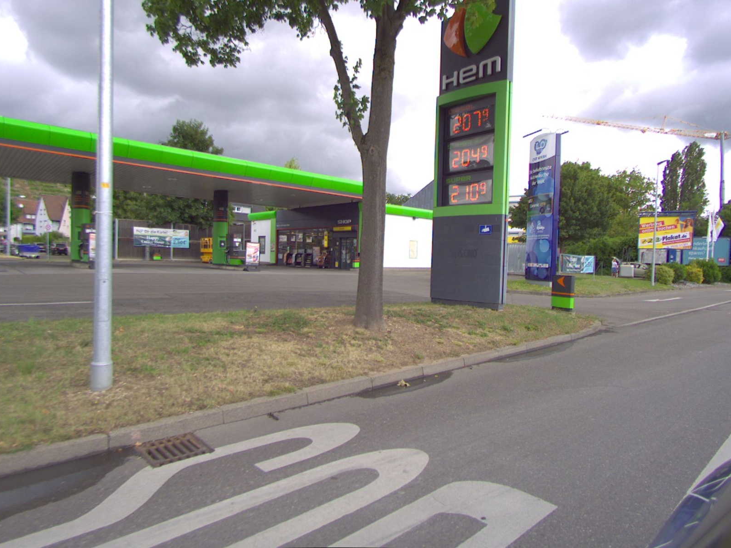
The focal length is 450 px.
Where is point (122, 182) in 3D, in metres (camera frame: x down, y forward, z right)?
(-4.96, 24.75, -13.70)

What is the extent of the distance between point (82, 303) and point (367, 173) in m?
6.23

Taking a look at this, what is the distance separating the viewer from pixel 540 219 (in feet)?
76.9

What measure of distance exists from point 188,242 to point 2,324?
38.0m

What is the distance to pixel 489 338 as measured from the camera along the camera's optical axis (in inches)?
324

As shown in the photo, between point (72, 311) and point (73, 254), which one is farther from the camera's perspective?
point (73, 254)

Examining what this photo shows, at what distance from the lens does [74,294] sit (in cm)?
1012

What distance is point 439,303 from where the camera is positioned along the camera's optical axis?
11.6 meters

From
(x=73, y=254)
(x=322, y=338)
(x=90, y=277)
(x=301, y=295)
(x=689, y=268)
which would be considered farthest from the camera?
(x=689, y=268)

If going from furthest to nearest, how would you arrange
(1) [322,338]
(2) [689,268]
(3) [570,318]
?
(2) [689,268] > (3) [570,318] > (1) [322,338]

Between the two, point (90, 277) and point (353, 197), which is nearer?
point (90, 277)

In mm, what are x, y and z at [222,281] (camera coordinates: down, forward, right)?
(271, 15286, -4893)

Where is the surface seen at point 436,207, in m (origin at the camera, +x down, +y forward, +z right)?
(-1.72, 12.26, 1.88)

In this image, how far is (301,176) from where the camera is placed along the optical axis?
24952mm

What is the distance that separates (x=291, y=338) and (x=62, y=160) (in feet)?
58.0

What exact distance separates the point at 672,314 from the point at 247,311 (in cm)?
1381

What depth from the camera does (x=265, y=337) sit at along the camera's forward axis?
678 centimetres

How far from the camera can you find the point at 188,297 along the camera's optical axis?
436 inches

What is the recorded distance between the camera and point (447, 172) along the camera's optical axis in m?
12.5

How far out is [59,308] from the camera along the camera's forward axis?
8151 mm

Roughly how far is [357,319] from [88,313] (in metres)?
4.93

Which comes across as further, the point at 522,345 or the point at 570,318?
the point at 570,318

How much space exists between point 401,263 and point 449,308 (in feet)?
70.7
